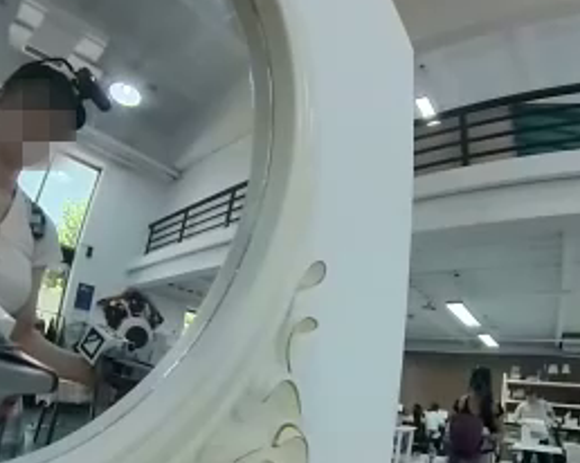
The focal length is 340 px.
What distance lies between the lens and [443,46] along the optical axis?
381.4 centimetres

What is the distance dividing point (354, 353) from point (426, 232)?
2596 millimetres

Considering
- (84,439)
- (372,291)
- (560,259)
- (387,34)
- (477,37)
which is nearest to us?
(84,439)

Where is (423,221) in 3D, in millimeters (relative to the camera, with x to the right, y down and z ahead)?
(1131, -118, 2802)

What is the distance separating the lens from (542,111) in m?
2.745

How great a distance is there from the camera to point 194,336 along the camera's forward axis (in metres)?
0.247

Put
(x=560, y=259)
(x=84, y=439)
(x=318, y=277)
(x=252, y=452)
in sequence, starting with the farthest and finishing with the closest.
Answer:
(x=560, y=259)
(x=318, y=277)
(x=252, y=452)
(x=84, y=439)

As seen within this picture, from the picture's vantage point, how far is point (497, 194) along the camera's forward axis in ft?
8.096

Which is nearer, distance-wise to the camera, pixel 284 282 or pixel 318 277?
pixel 284 282

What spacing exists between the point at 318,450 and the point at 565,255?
3.669 meters

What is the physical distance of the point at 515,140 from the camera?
278.0cm

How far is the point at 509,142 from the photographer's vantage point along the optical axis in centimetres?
280.9

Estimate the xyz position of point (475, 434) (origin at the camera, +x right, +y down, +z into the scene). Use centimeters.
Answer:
(145.2, 151.3, 205.6)

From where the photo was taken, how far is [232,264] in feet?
0.974

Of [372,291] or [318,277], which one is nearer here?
[318,277]

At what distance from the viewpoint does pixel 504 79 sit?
11.360ft

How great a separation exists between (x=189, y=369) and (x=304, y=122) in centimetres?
27.7

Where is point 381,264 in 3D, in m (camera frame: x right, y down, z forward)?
(0.158, 0.053, 0.576)

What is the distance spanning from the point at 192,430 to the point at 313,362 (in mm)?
190

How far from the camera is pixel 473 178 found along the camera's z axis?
8.536 feet

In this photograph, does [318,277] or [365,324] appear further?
[365,324]

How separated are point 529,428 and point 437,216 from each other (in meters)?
4.016

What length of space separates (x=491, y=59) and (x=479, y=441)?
401.2 cm
